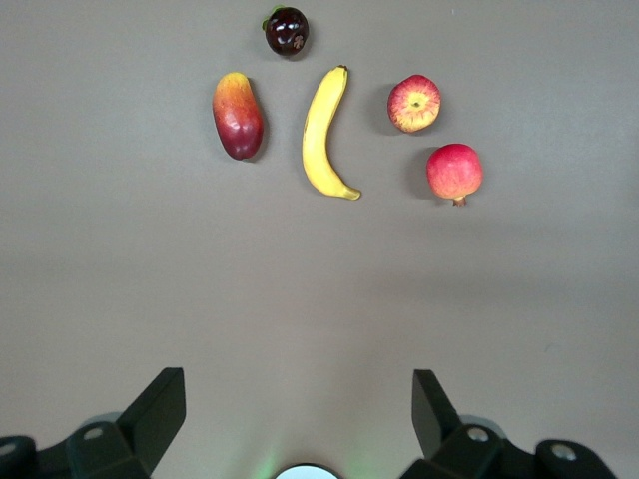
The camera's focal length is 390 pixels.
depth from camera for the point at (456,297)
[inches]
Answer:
24.5
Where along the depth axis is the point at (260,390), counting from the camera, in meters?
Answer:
0.680
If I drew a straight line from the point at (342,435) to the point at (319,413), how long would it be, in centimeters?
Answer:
6.0
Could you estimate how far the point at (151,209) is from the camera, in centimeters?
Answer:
62.6
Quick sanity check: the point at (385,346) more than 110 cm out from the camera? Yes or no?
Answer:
no
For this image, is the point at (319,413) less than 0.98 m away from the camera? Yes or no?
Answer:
yes
